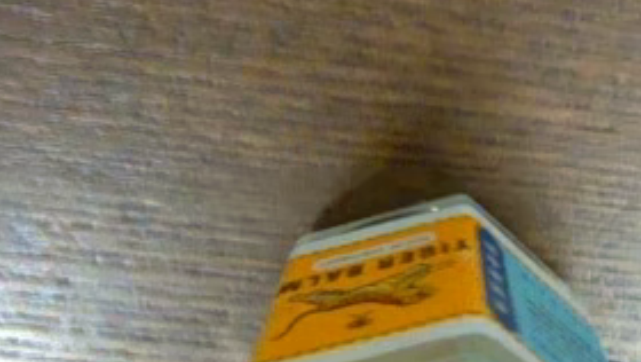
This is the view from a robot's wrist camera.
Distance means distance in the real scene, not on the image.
| the spot at (394, 24) / the spot at (559, 83) distance | 22 mm |
| the spot at (545, 106) or the spot at (37, 305) in front | the spot at (545, 106) |
| distance camera to the spot at (168, 186) | 101 mm |
